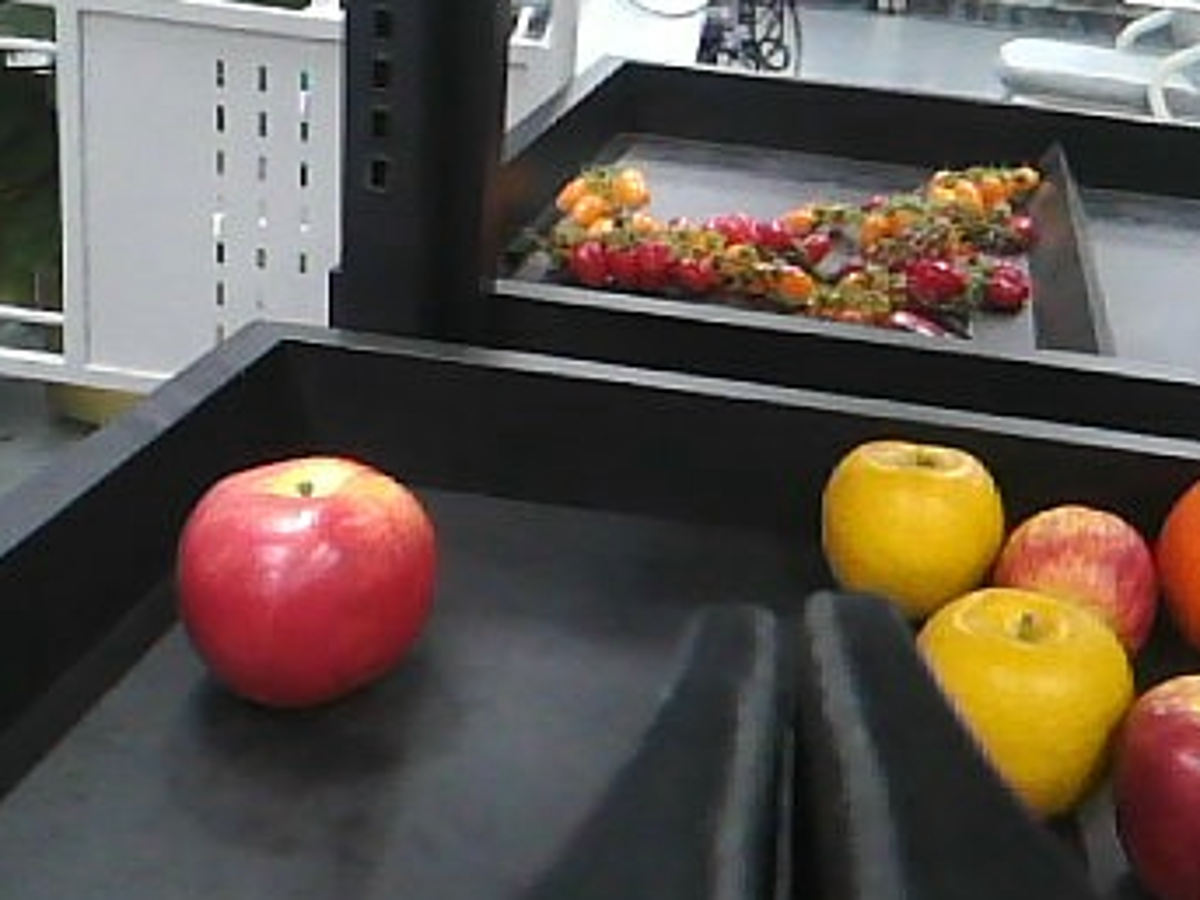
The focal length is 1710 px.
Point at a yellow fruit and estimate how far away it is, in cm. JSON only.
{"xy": [1030, 670], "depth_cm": 61.9}
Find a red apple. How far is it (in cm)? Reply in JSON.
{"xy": [309, 551], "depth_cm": 62.8}
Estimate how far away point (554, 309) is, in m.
0.949
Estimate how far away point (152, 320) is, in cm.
169.4
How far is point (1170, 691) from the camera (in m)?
0.611
